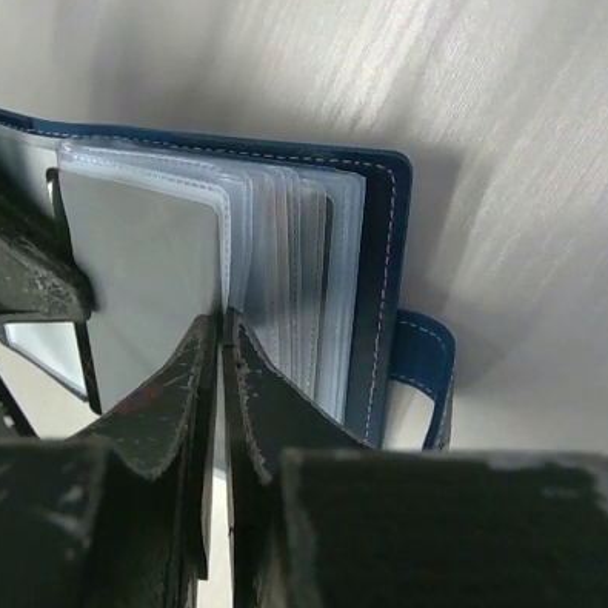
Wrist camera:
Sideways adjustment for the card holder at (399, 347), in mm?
right by 46 mm

